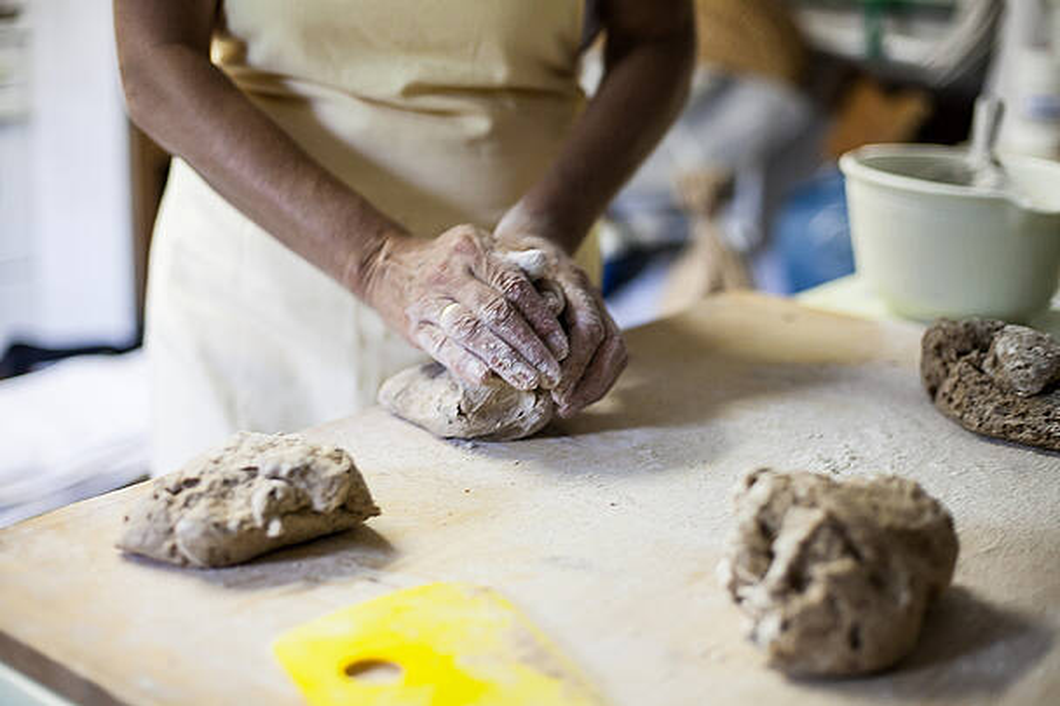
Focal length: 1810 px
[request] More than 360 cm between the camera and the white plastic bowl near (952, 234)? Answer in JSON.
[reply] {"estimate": false}
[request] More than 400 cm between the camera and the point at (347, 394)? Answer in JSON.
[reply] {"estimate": false}
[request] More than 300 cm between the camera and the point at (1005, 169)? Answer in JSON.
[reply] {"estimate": false}
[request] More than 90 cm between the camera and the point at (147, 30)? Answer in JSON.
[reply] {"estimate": true}
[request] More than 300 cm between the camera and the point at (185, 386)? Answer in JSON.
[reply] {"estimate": false}
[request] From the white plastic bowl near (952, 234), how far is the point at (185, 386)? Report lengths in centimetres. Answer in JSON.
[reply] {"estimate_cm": 76.7}
